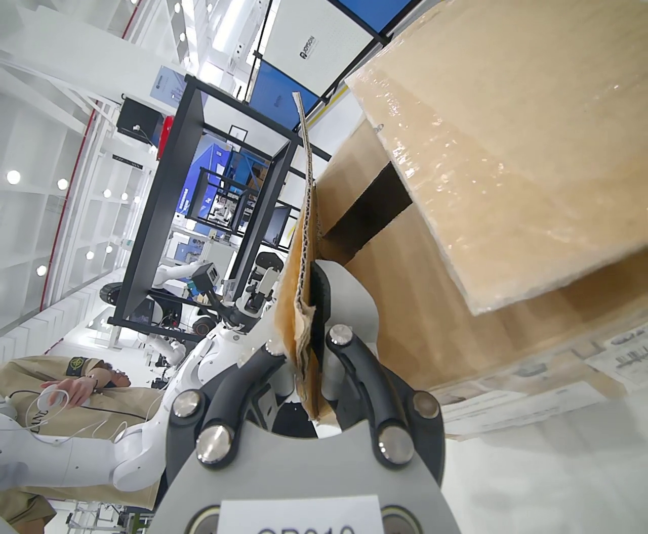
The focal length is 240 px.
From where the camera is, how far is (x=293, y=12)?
6.968 feet

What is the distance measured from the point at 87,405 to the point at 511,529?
1.030 meters

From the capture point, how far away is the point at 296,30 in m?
2.307

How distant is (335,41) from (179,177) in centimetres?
252.3

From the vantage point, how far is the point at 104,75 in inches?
105.06

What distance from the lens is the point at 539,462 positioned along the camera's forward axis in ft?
0.593

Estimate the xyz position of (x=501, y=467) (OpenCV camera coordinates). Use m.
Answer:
(0.163, 0.172, 0.202)

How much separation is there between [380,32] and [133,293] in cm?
286.5

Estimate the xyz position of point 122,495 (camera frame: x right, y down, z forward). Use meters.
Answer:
(-0.508, 0.592, 0.604)

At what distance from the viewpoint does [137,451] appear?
1.665 feet

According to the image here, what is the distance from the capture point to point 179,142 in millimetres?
735

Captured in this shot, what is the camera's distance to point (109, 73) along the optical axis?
2.680m

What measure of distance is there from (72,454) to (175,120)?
0.851m

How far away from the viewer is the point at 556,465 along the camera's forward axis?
17.0cm

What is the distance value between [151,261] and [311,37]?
2.805 m

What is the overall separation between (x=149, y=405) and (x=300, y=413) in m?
0.524

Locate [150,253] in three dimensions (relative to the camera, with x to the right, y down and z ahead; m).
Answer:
(-0.591, -0.057, 0.863)

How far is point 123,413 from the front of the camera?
0.721 meters

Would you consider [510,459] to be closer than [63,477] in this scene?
Yes
